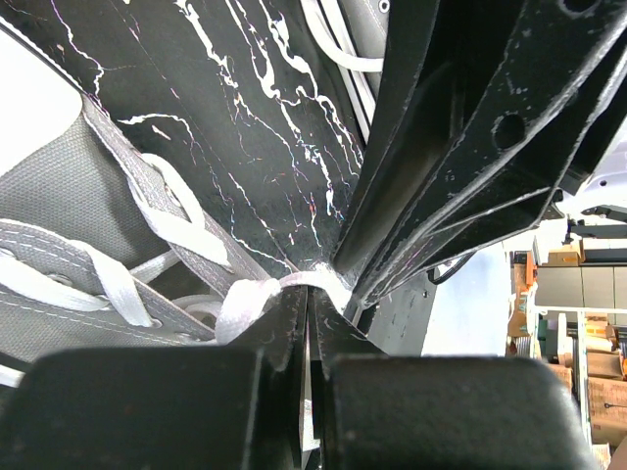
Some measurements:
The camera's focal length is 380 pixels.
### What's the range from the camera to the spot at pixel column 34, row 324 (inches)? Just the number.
4.6

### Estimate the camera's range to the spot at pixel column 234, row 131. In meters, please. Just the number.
0.235

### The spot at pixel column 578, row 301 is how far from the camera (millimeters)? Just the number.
3955

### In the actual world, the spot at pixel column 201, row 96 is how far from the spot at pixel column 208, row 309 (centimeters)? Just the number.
13.3

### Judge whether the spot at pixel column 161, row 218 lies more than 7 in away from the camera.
no

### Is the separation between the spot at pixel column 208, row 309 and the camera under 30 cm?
yes

